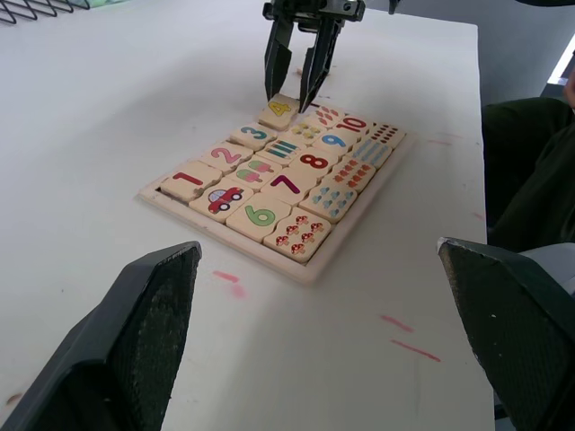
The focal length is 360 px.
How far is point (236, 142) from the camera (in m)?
0.275
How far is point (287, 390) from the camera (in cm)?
14.4
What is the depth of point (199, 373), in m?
0.147
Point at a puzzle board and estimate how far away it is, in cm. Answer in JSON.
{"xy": [280, 192], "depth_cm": 23.4}
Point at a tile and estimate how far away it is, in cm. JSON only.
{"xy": [300, 233], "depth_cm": 20.6}
